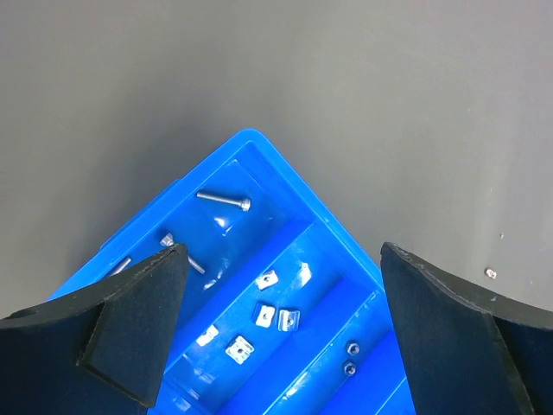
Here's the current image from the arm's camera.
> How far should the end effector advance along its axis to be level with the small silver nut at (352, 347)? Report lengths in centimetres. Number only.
3.2
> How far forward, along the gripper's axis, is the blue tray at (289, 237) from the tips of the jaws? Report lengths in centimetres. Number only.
8.4
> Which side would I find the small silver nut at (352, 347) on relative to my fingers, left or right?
right
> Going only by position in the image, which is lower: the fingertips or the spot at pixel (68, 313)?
the spot at pixel (68, 313)
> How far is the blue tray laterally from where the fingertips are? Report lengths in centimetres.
0.5 to the right
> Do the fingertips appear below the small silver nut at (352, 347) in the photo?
no
